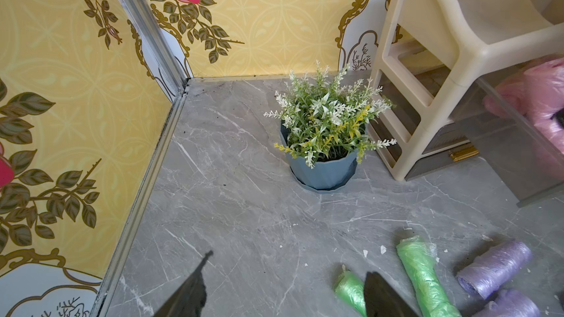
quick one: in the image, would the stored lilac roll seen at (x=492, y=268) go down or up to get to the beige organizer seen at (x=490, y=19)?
up
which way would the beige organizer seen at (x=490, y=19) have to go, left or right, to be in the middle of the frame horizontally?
left
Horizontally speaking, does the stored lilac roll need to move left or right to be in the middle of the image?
left
